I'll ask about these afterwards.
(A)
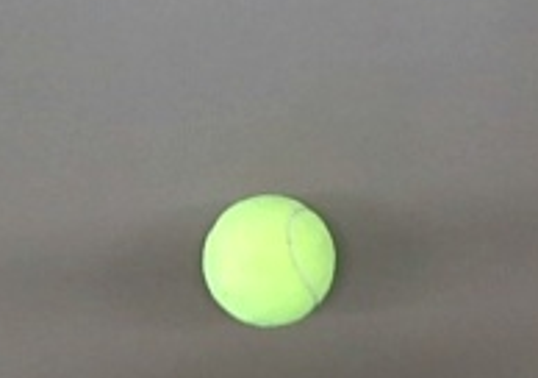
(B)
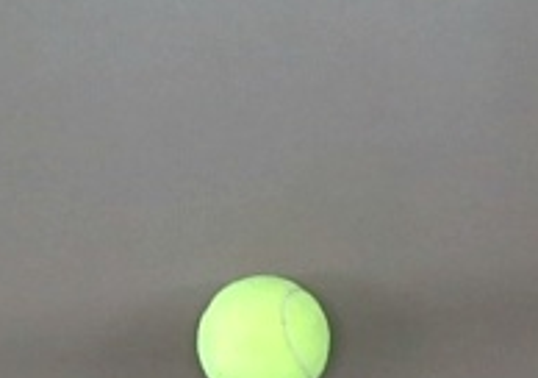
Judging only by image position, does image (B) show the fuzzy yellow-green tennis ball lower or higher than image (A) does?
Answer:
lower
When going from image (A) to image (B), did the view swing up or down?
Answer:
up
